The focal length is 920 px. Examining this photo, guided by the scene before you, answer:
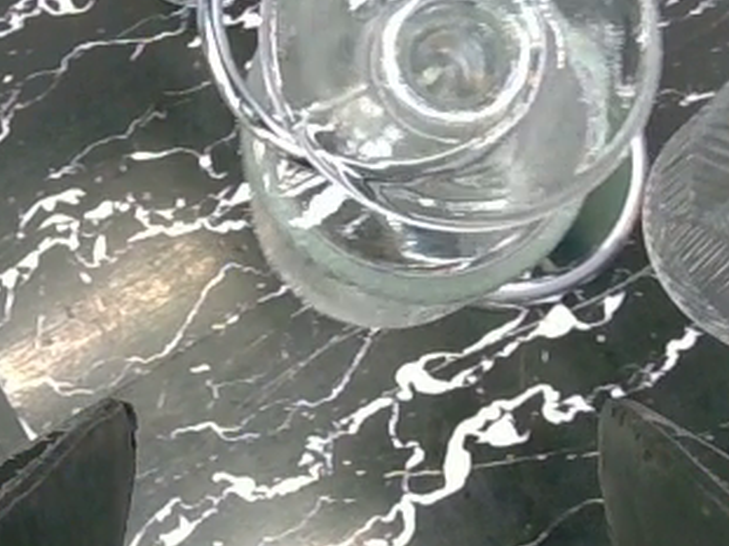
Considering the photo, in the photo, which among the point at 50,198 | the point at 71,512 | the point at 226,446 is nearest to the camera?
the point at 71,512

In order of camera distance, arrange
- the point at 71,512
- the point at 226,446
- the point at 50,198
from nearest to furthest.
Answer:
the point at 71,512
the point at 226,446
the point at 50,198

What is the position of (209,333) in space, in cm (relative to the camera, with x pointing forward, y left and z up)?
(46.9, 7.9, -3.1)

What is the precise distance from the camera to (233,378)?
0.463 metres

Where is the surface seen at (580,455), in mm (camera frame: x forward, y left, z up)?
(446, -106, -90)

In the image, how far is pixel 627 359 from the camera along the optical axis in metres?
0.455

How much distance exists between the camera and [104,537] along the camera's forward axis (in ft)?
0.425

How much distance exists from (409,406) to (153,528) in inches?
5.50

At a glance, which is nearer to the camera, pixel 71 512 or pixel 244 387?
pixel 71 512

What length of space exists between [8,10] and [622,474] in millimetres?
479

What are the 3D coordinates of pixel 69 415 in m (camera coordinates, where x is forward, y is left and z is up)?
(0.464, 0.149, -0.072)

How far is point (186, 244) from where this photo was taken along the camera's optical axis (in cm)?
47.9

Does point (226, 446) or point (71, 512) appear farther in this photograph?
point (226, 446)

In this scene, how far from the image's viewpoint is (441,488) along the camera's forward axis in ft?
1.464

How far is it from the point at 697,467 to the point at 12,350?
42.6 cm

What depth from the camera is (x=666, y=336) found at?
456 mm

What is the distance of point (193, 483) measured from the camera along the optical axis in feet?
1.486

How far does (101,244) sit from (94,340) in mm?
51

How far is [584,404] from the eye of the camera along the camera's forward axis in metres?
0.451

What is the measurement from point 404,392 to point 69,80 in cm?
24.7

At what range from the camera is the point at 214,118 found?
493 mm

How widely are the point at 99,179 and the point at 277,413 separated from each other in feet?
0.515
